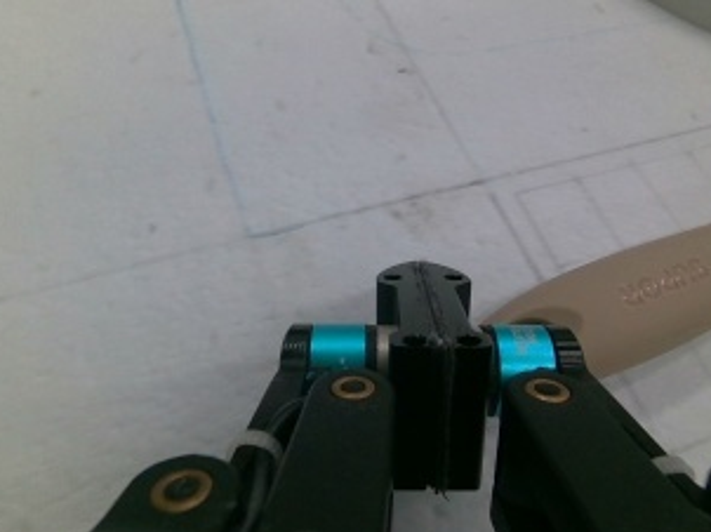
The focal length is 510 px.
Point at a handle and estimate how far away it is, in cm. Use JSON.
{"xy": [683, 283], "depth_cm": 10.0}
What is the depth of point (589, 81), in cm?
16.4
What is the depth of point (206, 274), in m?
0.118
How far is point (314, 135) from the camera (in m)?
0.142
